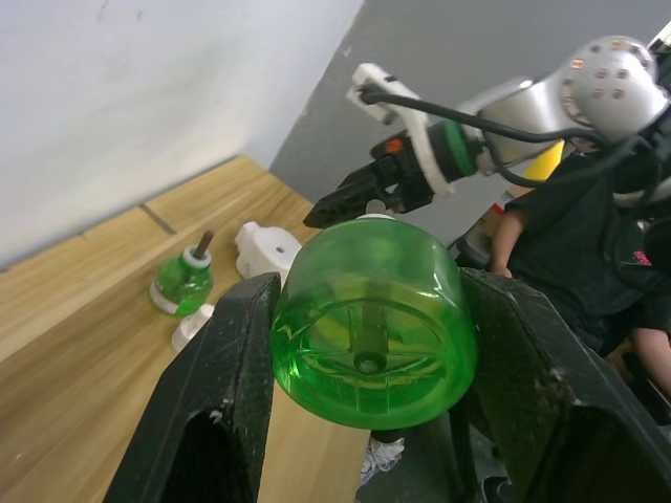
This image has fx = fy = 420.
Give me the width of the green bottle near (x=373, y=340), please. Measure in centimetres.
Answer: 3.9
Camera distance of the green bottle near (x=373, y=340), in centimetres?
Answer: 8.4
